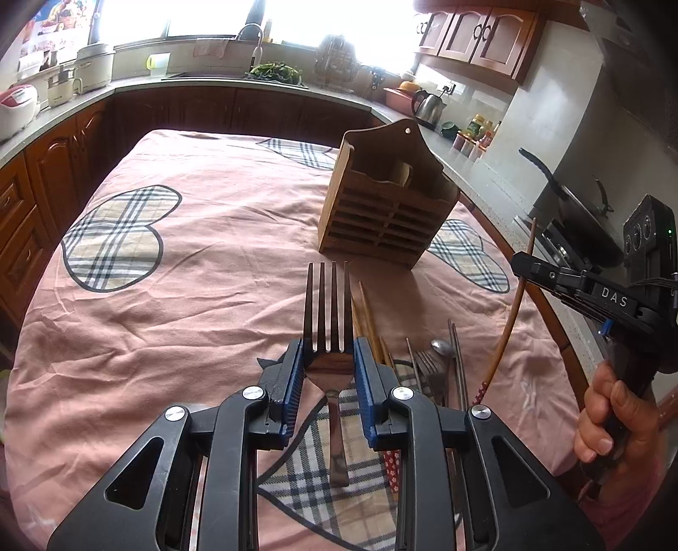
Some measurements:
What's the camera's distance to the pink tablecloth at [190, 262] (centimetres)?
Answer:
25.6 centimetres
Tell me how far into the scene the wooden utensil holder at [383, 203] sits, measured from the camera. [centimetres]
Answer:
28.6 centimetres
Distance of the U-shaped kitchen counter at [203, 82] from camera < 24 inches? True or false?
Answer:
false
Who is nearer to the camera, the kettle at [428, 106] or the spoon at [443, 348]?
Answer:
the spoon
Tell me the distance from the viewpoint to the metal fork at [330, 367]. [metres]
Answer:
0.121 metres
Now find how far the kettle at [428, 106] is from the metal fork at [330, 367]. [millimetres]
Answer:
1643 millimetres
